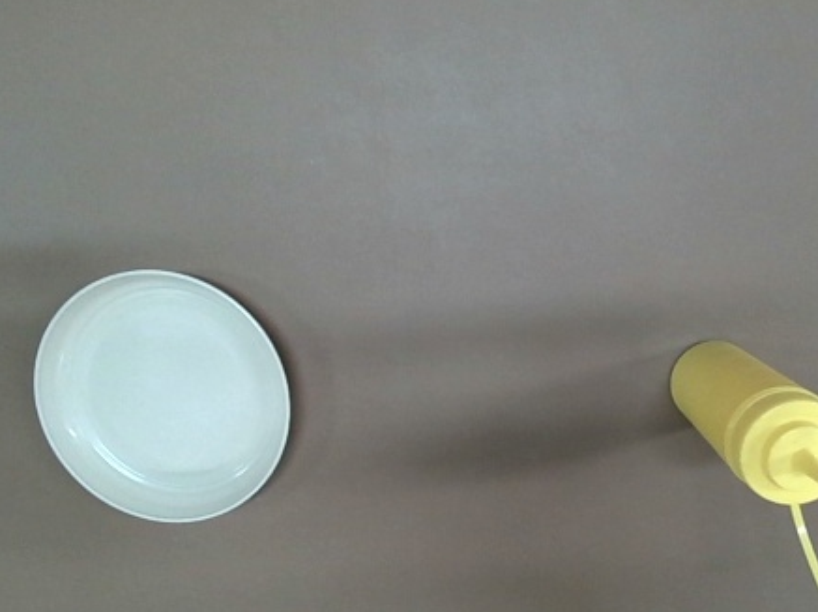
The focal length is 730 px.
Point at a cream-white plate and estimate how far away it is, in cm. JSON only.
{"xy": [163, 390], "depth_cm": 56.7}
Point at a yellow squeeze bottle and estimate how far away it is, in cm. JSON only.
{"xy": [783, 440], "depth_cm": 38.5}
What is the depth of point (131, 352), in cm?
56.0
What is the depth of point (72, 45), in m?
0.514
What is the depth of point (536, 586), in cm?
60.1
